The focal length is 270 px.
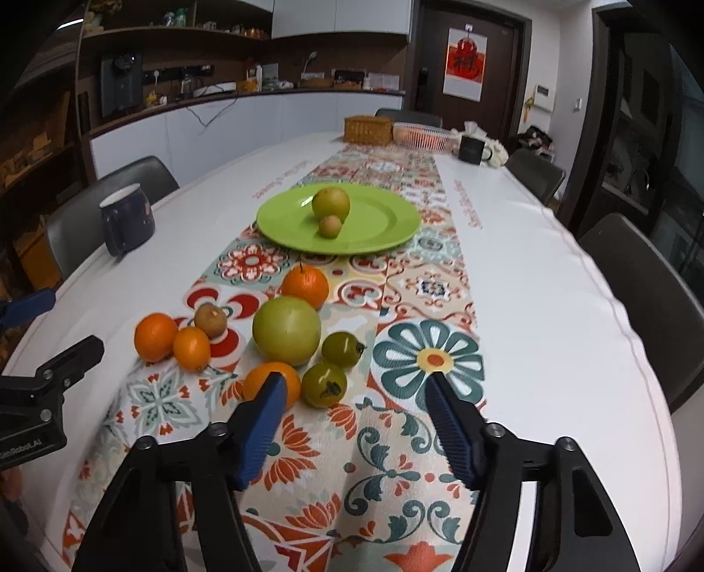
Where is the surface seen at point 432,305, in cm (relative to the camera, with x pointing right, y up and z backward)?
(7.2, -0.2, -25.1)

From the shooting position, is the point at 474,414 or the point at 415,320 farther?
the point at 415,320

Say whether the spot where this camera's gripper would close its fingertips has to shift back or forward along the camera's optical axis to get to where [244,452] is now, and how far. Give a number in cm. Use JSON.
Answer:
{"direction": "back", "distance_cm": 6.4}

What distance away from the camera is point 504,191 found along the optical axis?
1.920 ft

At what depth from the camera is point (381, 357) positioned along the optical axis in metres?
0.205

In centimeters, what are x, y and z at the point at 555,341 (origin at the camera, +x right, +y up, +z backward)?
(20.6, -4.0, -22.4)

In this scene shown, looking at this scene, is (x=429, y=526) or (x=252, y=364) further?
(x=252, y=364)

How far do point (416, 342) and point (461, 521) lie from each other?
14.4 centimetres

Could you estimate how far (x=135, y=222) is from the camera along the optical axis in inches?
11.30

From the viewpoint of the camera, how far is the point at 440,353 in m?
0.210

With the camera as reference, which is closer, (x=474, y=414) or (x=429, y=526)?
(x=474, y=414)

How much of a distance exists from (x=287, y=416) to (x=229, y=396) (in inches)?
1.81

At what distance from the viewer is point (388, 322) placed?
0.764 ft

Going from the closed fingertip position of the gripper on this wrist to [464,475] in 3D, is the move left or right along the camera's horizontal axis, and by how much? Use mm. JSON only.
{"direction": "right", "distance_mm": 30}

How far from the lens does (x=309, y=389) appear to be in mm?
159

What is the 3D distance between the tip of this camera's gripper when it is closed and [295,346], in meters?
0.056

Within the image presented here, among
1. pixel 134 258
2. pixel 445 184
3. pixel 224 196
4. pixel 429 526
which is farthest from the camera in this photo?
pixel 445 184

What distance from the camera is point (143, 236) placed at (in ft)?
1.019

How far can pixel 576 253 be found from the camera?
38.1cm

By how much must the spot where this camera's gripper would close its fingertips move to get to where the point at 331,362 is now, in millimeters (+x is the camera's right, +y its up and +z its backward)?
(-18, -4, -53)

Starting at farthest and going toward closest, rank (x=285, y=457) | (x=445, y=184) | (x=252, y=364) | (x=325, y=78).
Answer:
(x=325, y=78), (x=445, y=184), (x=252, y=364), (x=285, y=457)

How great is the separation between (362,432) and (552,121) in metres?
2.559

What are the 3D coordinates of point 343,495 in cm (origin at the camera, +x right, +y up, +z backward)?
(-0.7, -11.2, -12.9)

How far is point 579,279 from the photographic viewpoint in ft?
1.045

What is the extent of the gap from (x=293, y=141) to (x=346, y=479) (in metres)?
1.056

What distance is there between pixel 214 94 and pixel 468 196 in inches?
54.04

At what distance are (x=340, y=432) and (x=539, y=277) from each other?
0.319 meters
